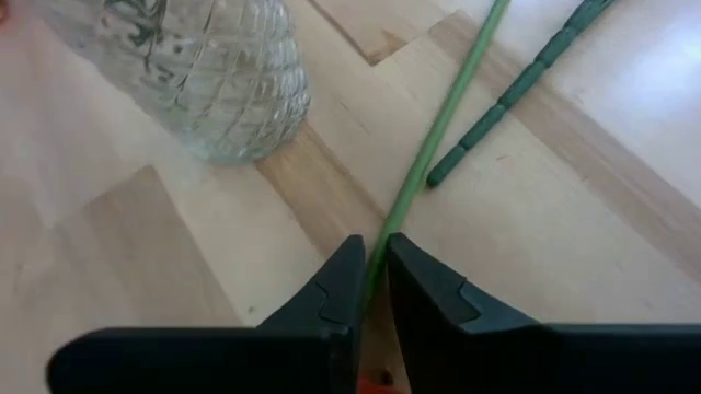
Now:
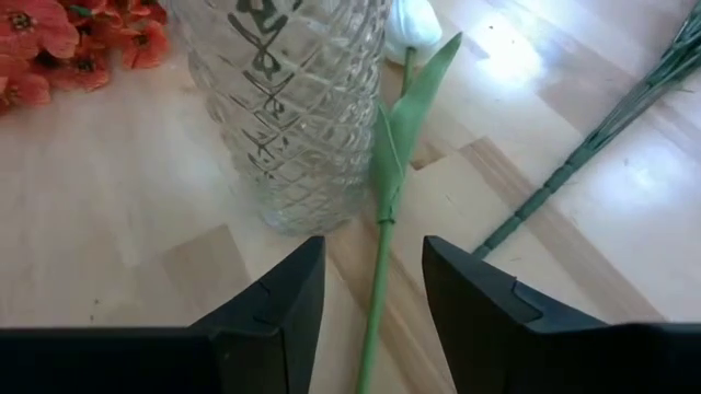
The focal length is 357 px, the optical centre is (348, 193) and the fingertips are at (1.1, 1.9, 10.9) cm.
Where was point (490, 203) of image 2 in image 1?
[465, 92]
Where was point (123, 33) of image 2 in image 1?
out of view
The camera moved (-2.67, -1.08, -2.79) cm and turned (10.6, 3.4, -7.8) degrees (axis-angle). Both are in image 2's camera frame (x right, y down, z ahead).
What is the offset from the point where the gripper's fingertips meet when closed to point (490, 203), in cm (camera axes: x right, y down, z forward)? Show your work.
In image 1: (465, 92)
Lens distortion: small
Corrected for the turn = (465, 92) rotated by (-10.6, -3.4, 7.8) degrees = (446, 176)
Parallax in x = 446 - 490 = -44 px
Pixels from centre = 446 - 348 = 98 px
Depth = (focal length × move right - pixels from centre × move ahead) / parallax = (357 × (-2.67) - 98 × (-2.79)) / (-44) = (-953.19 - (-273.42)) / (-44) = -679.77 / (-44) = 15.4 cm
Right of the camera = (x - centre x) × depth / focal length = (490 - 348) × 15.4 / 357 = 6.1 cm
Down from the camera = (y - centre y) × depth / focal length = (203 - 193) × 15.4 / 357 = 0.4 cm
From the fingertips = (right, down, depth) - fingertips = (6.1, 0.4, 15.4) - (1.1, 1.9, 10.9) = (5.0, -1.5, 4.5) cm
Would the fingertips close on that exact spot? no
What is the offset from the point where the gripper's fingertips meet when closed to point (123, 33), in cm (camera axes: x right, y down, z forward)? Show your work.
In image 1: out of view, so can't triangulate
Depth by eye ≈ 19.1 cm
Right of the camera ≈ -12.3 cm
Down from the camera ≈ -8.7 cm
From the fingertips = (right, down, depth) - fingertips = (-12.3, -8.7, 19.1) - (1.1, 1.9, 10.9) = (-13.4, -10.6, 8.2) cm
Would the fingertips close on that exact spot? no
